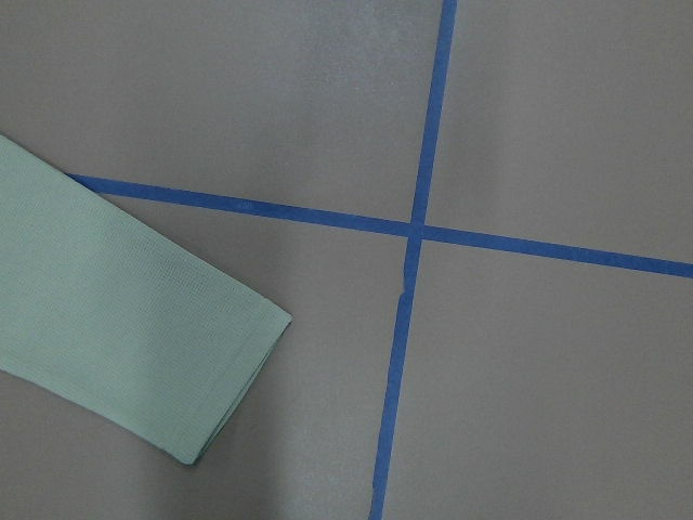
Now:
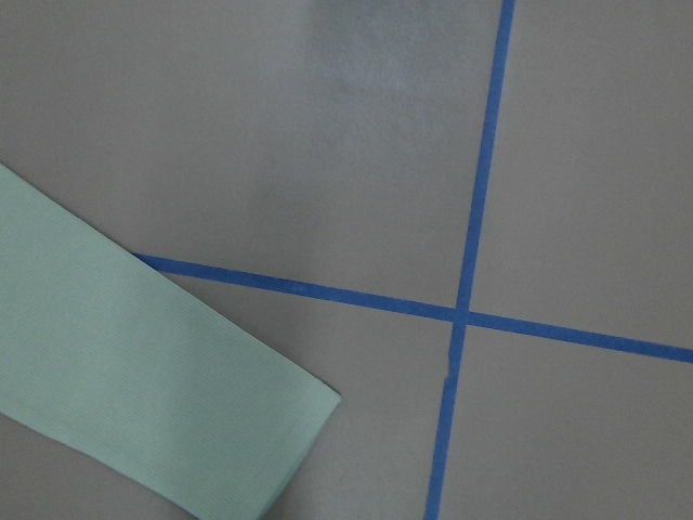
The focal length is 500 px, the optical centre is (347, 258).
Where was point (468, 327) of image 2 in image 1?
[423, 242]
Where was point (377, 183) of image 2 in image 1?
[326, 91]
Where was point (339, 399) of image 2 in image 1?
[289, 318]
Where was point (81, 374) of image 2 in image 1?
[19, 299]
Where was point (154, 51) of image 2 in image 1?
out of view
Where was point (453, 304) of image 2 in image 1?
[408, 219]
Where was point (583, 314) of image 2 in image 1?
[542, 226]
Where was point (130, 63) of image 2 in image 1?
out of view
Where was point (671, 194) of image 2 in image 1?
[636, 99]
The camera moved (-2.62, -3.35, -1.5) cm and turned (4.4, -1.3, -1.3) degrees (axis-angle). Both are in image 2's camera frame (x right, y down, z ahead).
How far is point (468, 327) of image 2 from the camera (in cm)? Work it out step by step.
Match in image 1: (423, 242)
Lens distortion: small
With the camera's turn undone = (423, 242) rotated by (-4.4, 1.3, 1.3) degrees = (435, 282)
Parallax in y = 282 - 327 = -45 px
Pixels from centre = 282 - 258 = 24 px
Depth = (focal length * move down - pixels from centre * move ahead) / parallax = (500 * (-3.35) - 24 * (-1.5)) / (-45) = (-1675 - (-36)) / (-45) = -1639 / (-45) = 36.4 cm
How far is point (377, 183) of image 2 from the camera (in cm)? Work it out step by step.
Match in image 1: (326, 91)
Lens distortion: small
With the camera's turn undone = (326, 91) rotated by (-4.4, 1.3, 1.3) degrees = (341, 132)
Parallax in y = 132 - 183 = -51 px
Pixels from centre = 132 - 258 = -126 px
Depth = (focal length * move down - pixels from centre * move ahead) / parallax = (500 * (-3.35) - (-126) * (-1.5)) / (-51) = (-1675 - 189) / (-51) = -1864 / (-51) = 36.5 cm
